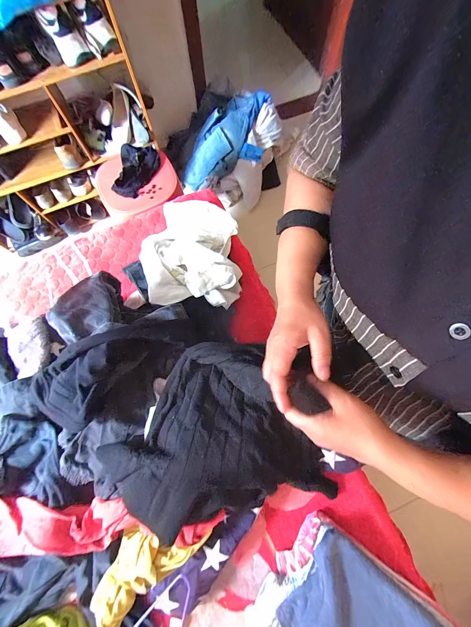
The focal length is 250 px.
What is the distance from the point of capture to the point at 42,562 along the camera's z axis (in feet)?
1.809

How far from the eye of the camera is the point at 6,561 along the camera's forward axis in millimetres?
544

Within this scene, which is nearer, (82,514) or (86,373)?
(86,373)

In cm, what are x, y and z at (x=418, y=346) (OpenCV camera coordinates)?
(15.1, 2.7, 20.6)

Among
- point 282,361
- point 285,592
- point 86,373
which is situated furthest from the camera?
point 285,592

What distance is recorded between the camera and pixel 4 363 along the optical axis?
63.6 cm

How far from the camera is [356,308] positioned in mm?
237

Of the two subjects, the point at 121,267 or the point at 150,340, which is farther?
the point at 121,267

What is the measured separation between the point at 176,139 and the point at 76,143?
1.750 ft

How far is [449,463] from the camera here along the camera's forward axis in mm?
225

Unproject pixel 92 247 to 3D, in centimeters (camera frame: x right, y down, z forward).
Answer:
(-48.4, -22.5, 83.8)

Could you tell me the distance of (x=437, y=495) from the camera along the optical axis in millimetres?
218

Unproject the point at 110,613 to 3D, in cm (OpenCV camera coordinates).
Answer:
(-25.7, 61.8, 50.2)

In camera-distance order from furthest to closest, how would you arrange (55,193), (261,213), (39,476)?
(261,213)
(55,193)
(39,476)

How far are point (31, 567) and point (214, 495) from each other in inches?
19.01

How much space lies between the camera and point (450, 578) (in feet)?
3.007

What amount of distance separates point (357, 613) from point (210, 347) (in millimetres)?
657

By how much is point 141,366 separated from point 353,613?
69.2 centimetres

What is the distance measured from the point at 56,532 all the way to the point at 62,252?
0.757 m

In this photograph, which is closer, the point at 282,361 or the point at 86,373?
the point at 282,361

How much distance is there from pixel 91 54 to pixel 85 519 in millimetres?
1285

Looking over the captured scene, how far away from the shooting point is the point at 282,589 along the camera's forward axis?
1.810 feet

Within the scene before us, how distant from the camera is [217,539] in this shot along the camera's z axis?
1.838 feet
